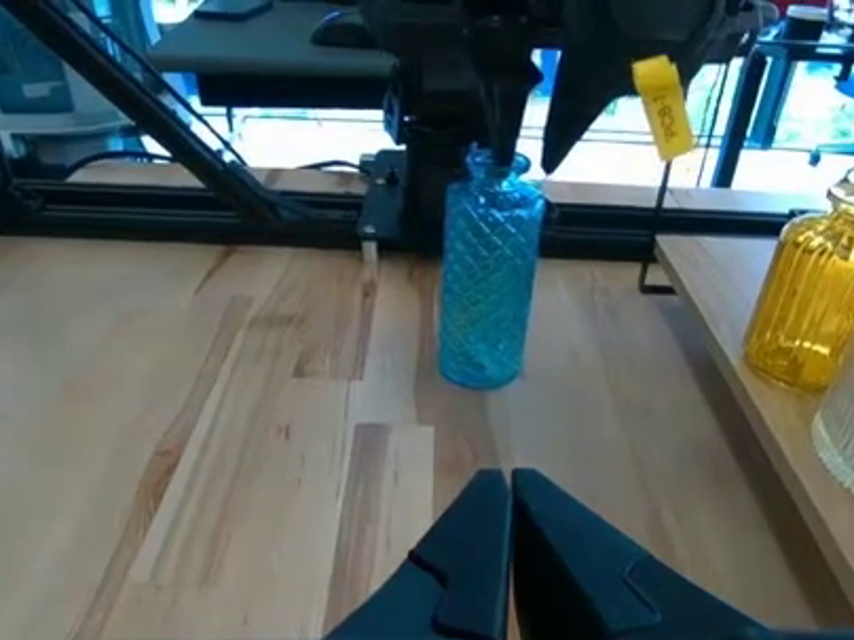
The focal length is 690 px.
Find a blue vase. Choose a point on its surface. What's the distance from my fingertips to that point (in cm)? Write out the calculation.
Where the fingertips would meet: at (512, 496), depth ≈ 10.9 cm
Blue vase: at (497, 203), depth ≈ 35.5 cm
Forward = object depth − fingertip depth = 35.5 − 10.9 = 24.6 cm
Right of the fingertips ≈ 1.7 cm
Down from the fingertips ≈ -11.0 cm
Straight-line distance = √(forward² + right² + down²) = √(24.6² + 1.7² + (-11.0)²) = 27.0 cm
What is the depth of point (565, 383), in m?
0.429
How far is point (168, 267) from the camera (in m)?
0.526
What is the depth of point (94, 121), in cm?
175.7
